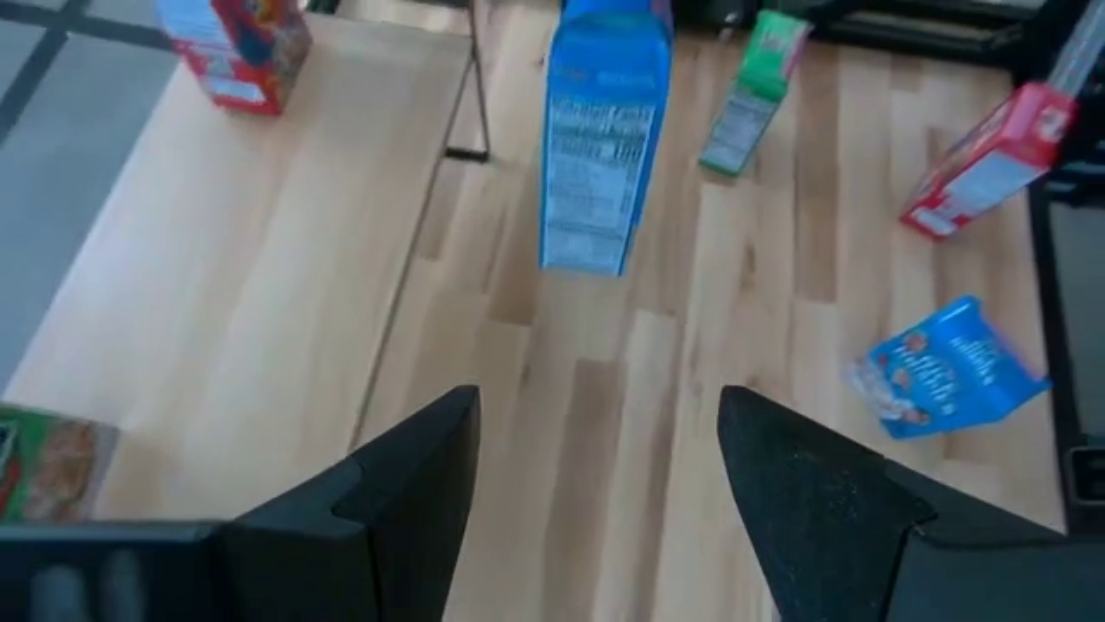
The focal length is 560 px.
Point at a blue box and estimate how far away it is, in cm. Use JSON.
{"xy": [612, 42], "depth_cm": 17.2}
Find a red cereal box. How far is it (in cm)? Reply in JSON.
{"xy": [239, 37], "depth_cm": 31.4}
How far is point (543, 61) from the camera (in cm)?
58.3
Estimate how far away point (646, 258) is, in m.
0.51
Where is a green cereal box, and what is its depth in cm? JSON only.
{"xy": [757, 92], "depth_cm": 44.1}
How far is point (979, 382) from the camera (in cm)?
35.3
